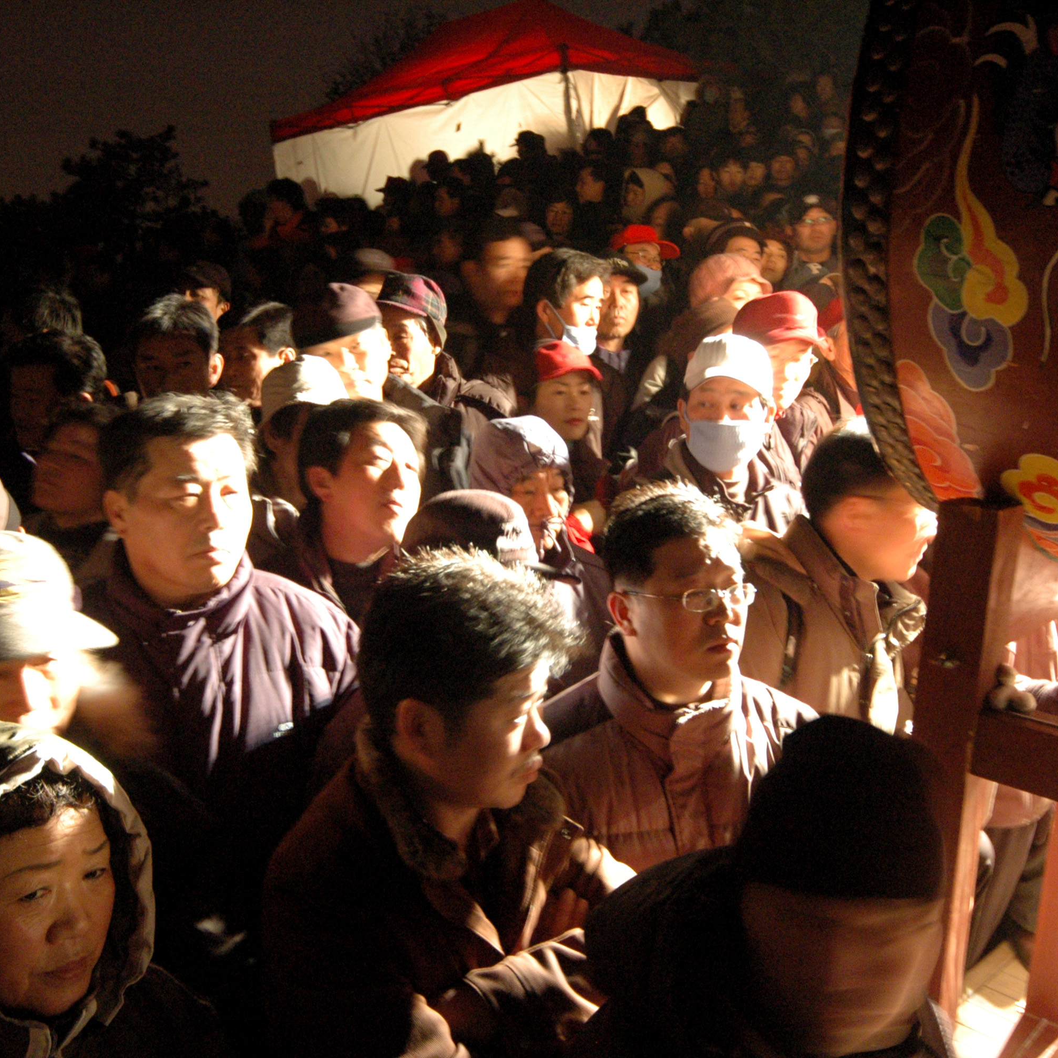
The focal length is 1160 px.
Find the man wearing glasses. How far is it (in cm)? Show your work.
Pixel: (667, 689)
Edge pixels: (651, 864), (683, 482)
Apparent size = sqrt((683 - 651)^2 + (864 - 482)^2) = 383 px
Real size: about 58.5 cm
Distance = focal length * real size / apparent size = 1160 * 58.5 / 383 = 177.2 cm
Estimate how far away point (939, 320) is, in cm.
111.8
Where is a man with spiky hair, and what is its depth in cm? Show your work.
Pixel: (441, 836)
Edge pixels: (403, 1050), (484, 554)
Apparent size = sqrt((484 - 403)^2 + (1050 - 554)^2) = 503 px
Real size: about 65.0 cm
Distance = focal length * real size / apparent size = 1160 * 65.0 / 503 = 149.9 cm
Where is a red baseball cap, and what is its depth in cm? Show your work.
Pixel: (778, 319)
Edge pixels: (735, 319), (817, 319)
Apparent size = 817 - 735 = 82 px
Real size: about 23.9 cm
Distance = focal length * real size / apparent size = 1160 * 23.9 / 82 = 338.1 cm
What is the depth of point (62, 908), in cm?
129.9
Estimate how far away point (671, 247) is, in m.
4.942
